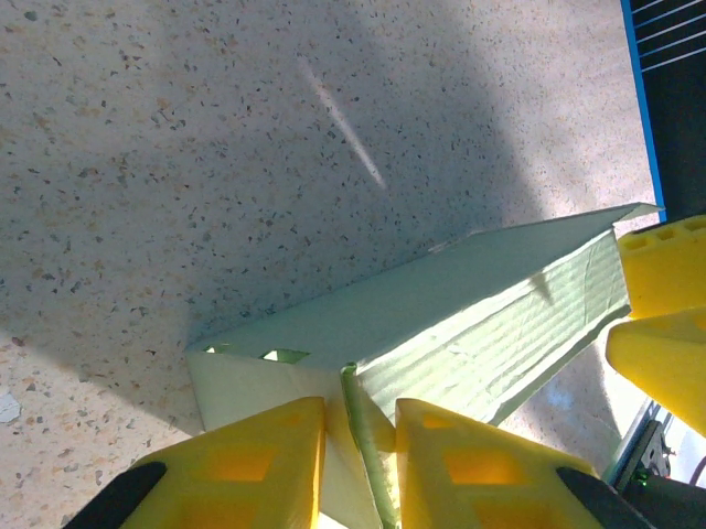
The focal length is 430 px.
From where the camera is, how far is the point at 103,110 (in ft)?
0.49

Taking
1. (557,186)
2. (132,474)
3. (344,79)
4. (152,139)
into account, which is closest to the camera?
(132,474)

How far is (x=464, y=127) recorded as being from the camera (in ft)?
0.94

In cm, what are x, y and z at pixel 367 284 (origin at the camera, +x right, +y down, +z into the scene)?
(0.7, 1.0, 20.0)

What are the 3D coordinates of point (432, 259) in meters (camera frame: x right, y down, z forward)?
(0.042, -0.002, 0.228)

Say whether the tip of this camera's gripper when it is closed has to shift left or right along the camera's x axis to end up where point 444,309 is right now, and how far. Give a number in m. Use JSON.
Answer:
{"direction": "right", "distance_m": 0.024}

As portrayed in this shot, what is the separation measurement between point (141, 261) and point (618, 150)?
0.50 metres

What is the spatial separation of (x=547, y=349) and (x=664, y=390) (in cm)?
3.6

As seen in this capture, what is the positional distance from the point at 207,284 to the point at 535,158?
0.941ft

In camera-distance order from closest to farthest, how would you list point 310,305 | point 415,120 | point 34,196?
point 34,196
point 310,305
point 415,120

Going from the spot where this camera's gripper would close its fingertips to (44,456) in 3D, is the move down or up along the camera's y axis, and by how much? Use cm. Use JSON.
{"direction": "down", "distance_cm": 2.6}

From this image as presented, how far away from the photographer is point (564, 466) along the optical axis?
0.06m

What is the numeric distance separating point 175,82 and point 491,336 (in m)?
0.15

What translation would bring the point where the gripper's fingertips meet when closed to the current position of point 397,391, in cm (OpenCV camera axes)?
(0.9, -0.6, 0.1)

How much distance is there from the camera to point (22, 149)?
0.13 meters

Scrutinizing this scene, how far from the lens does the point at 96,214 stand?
0.15m

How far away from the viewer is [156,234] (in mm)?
159

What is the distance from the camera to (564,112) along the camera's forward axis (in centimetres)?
38.6

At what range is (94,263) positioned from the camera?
0.477 feet

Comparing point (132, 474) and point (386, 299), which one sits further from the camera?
point (386, 299)

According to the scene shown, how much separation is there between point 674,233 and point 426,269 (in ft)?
0.35

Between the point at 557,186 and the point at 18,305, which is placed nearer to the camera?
the point at 18,305

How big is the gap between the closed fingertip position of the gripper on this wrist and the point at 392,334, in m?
0.02

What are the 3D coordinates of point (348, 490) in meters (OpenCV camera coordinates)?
(-0.001, 0.051, 0.096)

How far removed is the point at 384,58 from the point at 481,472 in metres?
0.23

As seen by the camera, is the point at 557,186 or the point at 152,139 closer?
the point at 152,139

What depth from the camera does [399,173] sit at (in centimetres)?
24.3
